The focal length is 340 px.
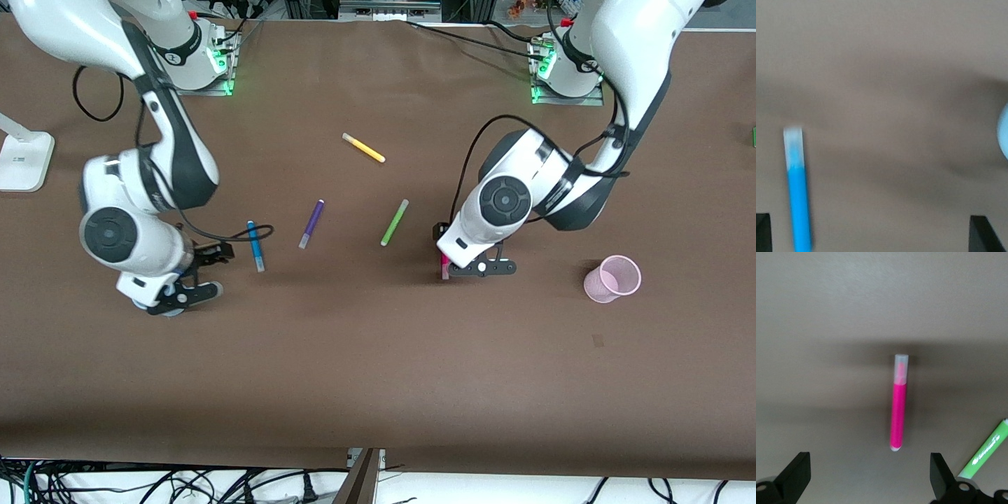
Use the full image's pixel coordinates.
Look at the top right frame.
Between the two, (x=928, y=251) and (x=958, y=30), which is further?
(x=928, y=251)

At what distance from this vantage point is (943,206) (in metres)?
0.317

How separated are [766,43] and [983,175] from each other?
218mm

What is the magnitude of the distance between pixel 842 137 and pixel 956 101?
4.04 inches

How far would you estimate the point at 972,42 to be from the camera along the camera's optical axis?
261 mm

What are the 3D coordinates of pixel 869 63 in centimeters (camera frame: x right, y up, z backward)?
(-1.0, 5.1, -27.2)

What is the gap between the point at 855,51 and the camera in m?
0.268

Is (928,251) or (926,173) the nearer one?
(926,173)

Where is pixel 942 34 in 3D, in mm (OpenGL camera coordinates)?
(48, 73, -260)

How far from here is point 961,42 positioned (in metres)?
0.262

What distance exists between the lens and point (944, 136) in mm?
292

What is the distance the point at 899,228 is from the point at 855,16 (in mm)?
199

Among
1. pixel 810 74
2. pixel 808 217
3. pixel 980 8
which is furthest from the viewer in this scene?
pixel 808 217

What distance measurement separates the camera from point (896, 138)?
11.58 inches

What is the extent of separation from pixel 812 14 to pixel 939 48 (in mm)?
104

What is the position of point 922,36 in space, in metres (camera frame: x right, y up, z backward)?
(0.032, 0.071, -0.262)

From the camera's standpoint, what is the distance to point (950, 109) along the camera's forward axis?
0.927 ft

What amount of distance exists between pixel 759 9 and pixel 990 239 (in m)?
0.233

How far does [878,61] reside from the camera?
0.271 m

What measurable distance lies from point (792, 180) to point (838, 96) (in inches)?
3.44

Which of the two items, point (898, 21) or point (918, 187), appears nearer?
point (898, 21)

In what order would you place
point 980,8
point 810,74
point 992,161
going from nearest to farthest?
point 980,8 < point 810,74 < point 992,161

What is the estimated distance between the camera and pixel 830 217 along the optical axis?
0.326 metres
